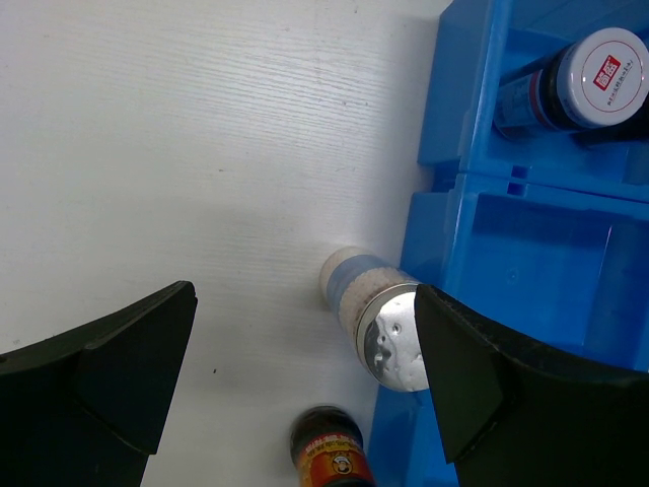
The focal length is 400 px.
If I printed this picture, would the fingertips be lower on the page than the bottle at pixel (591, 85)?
Yes.

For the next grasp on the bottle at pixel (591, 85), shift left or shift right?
From what I can see, right.

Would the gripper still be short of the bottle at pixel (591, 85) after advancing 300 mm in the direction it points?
no

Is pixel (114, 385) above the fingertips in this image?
No.

